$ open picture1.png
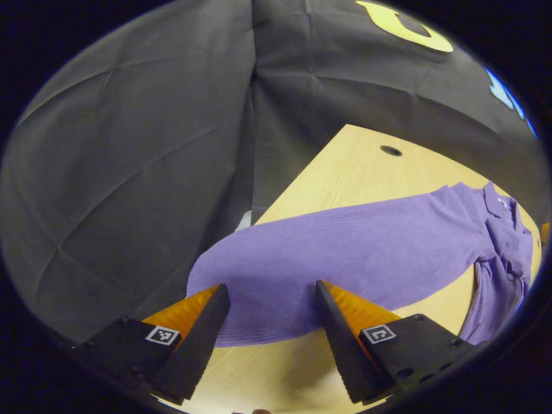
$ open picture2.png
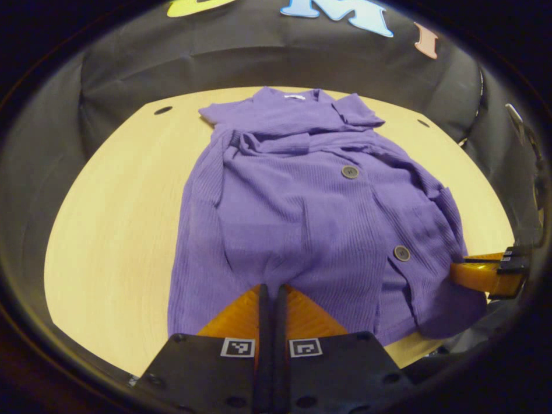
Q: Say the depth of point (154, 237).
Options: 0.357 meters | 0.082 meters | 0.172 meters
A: 0.172 meters
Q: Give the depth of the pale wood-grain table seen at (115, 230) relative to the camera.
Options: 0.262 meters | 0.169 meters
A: 0.169 meters
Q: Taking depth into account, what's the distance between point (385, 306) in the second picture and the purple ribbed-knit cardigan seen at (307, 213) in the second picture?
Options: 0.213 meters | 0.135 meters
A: 0.135 meters
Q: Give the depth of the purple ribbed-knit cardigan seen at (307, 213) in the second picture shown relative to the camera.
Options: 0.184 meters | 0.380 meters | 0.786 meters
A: 0.184 meters
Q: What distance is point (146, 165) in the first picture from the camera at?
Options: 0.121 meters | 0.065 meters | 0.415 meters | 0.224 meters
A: 0.415 meters
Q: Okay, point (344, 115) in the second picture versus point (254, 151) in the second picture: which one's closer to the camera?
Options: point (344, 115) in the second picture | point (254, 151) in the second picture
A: point (254, 151) in the second picture
